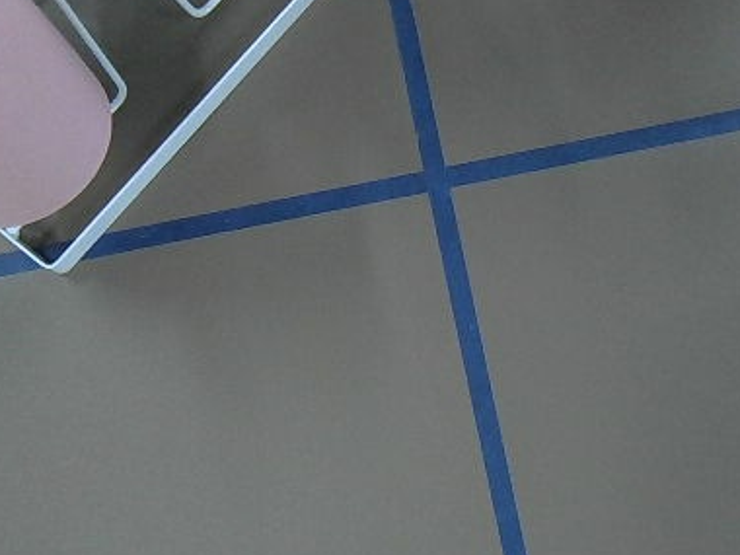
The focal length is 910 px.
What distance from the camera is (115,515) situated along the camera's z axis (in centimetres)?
39.4

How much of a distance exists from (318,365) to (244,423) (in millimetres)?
41

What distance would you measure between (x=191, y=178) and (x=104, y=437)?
0.120 metres

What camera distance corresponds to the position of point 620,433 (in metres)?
0.387

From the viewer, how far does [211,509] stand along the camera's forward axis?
0.392 meters

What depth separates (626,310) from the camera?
1.298 feet

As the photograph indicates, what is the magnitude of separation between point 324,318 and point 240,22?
0.140 m

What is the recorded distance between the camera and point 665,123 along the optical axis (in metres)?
0.408

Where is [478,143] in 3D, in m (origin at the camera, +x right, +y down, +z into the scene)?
(0.049, -0.060, 0.412)

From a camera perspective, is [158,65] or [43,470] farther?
[158,65]

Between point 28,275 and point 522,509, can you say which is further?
point 28,275

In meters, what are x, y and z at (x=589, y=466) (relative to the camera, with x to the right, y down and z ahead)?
(0.096, 0.082, 0.386)

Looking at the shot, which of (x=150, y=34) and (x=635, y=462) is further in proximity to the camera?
(x=150, y=34)

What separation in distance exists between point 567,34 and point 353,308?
0.159m

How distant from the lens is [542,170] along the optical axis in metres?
0.408

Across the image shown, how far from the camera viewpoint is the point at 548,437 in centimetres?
38.9

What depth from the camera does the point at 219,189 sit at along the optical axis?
0.414 meters

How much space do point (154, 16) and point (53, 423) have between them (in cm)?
18.7

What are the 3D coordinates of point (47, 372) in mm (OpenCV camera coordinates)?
(-140, 42, 405)

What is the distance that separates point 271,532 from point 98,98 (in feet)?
0.619

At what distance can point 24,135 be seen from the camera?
31.8cm
